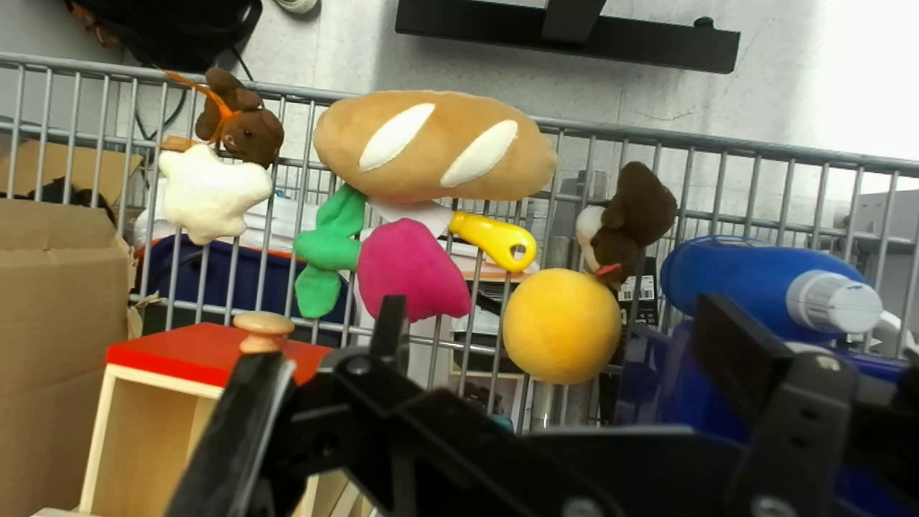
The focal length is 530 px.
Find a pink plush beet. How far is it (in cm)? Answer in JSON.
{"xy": [411, 268], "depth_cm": 29.9}
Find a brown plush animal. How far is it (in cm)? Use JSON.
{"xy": [636, 215], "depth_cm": 29.1}
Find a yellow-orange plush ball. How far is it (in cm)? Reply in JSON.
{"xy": [561, 327], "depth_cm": 28.1}
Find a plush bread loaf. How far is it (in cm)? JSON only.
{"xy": [434, 147], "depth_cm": 28.1}
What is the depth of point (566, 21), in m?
0.86
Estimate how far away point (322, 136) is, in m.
0.30
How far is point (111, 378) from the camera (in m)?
0.25
